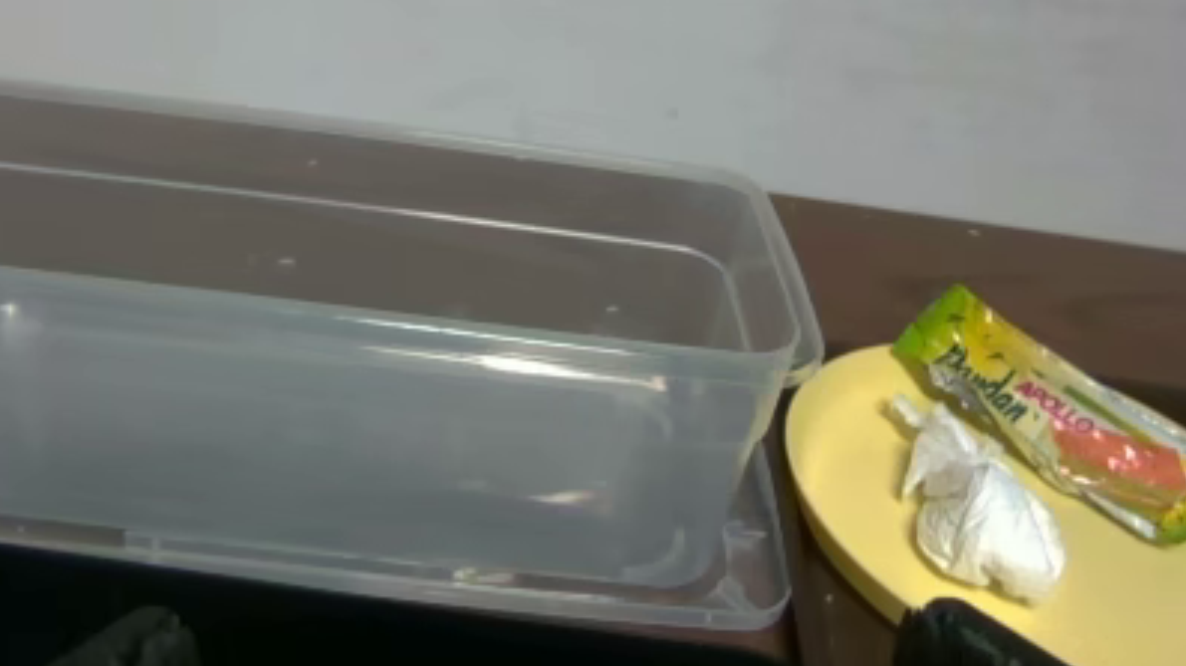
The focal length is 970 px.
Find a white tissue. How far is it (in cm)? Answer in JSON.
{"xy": [990, 530], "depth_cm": 32.1}
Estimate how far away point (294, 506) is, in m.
0.306
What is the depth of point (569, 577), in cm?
31.4
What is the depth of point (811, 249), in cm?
54.7
